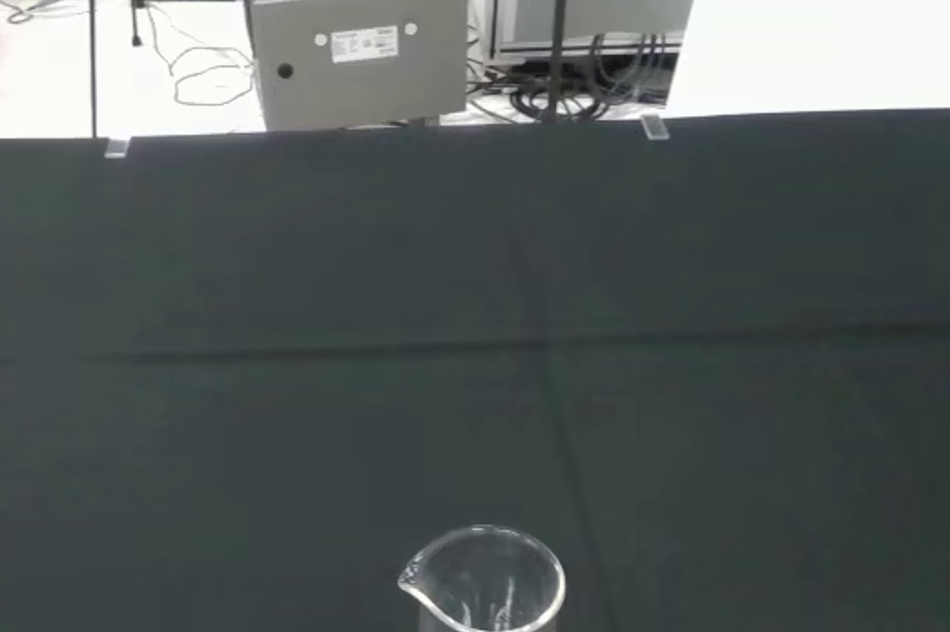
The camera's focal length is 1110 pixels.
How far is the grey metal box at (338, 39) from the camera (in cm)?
205.3
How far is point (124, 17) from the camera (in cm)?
282.6
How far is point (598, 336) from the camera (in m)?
0.807
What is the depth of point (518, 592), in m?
0.535
